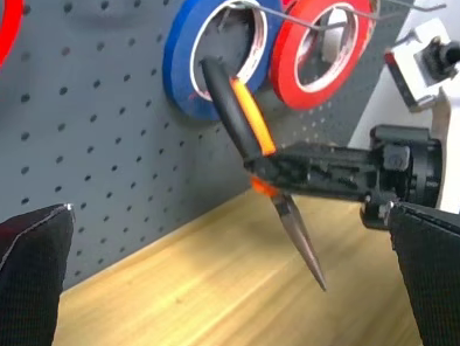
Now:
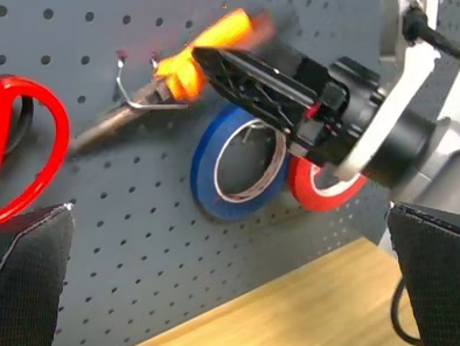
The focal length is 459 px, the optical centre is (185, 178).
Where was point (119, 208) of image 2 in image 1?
[83, 107]
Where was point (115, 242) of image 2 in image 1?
[80, 149]
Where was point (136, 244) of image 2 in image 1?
[104, 152]
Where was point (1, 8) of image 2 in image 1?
out of view
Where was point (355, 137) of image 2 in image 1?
moved
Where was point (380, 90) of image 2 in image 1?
moved
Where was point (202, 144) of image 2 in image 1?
[176, 27]
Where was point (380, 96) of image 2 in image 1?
moved
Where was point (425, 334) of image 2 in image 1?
on the gripper
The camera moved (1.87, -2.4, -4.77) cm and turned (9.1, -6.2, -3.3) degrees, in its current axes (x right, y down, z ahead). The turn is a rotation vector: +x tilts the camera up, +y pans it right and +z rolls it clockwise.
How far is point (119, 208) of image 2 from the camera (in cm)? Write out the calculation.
Same point in image 1: (83, 107)
Lens distortion: small
With the camera's turn undone = (83, 107) rotated by (-9.1, 6.2, 3.3) degrees = (137, 177)
Parallax in y = 177 − 208 = -31 px
Pixels from centre = 177 − 178 = -1 px
Depth = (focal length × move down − pixels from centre × move ahead) ÷ parallax = (459 × (-2.4) − (-1) × (-4.77)) ÷ (-31) = (-1101.6 − 4.77) ÷ (-31) = -1106.37 ÷ (-31) = 35.7 cm
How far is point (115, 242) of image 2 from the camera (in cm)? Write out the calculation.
Same point in image 1: (80, 149)
Lens distortion: small
With the camera's turn undone = (80, 149) rotated by (-9.1, 6.2, 3.3) degrees = (131, 217)
Parallax in y = 217 − 242 = -25 px
Pixels from centre = 217 − 178 = 39 px
Depth = (focal length × move down − pixels from centre × move ahead) ÷ parallax = (459 × (-2.4) − 39 × (-4.77)) ÷ (-25) = (-1101.6 − (-186.03)) ÷ (-25) = -915.57 ÷ (-25) = 36.6 cm
